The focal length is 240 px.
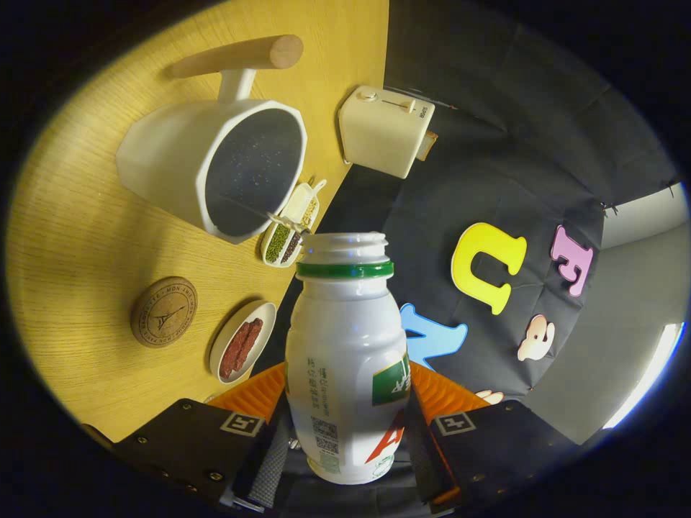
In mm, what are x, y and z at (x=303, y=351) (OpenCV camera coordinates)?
(-17, 41, 85)

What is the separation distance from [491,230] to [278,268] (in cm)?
69.9

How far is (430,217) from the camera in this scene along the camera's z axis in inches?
28.31

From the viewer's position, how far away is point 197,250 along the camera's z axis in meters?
0.225

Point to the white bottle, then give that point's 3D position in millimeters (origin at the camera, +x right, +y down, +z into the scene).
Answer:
(346, 359), at (0, 41, 78)

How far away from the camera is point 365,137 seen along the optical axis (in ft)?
1.310

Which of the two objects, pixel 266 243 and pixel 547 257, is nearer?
pixel 266 243

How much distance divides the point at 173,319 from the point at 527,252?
1.008 m

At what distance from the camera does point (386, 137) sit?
38.2 centimetres

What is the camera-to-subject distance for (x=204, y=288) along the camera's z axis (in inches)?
10.24

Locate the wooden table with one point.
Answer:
(73,237)

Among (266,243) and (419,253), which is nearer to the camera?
(266,243)

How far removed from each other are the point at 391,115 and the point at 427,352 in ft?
2.490

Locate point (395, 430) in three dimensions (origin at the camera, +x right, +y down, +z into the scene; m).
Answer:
(0.024, 0.097, 0.085)

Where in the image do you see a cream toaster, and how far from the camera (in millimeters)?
[384, 132], 366 millimeters

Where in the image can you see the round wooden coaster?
(164, 312)

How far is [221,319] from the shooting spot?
32.7cm

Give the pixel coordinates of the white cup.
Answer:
(213,169)

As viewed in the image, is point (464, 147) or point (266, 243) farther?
point (464, 147)

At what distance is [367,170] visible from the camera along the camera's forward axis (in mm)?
739

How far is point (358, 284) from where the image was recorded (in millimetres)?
85

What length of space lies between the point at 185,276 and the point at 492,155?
3.401 feet

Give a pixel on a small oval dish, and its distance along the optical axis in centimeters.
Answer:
[243,352], 37.6 centimeters
